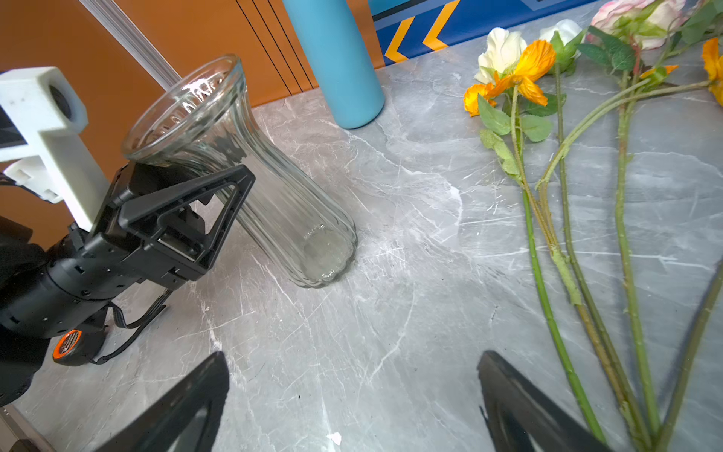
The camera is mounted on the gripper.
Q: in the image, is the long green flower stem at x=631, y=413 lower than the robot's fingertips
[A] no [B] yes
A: B
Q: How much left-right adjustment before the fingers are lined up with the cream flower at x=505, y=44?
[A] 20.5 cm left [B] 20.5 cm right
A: B
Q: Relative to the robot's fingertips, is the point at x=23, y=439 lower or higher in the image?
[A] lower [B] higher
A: A
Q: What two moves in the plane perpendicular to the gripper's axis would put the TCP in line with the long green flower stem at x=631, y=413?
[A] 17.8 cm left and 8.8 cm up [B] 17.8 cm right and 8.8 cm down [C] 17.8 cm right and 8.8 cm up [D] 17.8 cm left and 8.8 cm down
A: B
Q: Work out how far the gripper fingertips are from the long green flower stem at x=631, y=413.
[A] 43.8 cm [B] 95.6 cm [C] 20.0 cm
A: C
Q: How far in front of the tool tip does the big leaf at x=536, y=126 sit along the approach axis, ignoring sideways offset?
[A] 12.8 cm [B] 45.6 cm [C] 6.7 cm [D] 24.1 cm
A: D
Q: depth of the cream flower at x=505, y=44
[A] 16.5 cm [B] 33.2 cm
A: B
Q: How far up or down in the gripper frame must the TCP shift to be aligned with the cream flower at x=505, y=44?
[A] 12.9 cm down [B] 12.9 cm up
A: B
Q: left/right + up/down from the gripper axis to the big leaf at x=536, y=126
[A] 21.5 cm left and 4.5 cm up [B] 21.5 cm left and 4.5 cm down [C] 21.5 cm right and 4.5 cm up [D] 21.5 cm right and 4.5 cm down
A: C
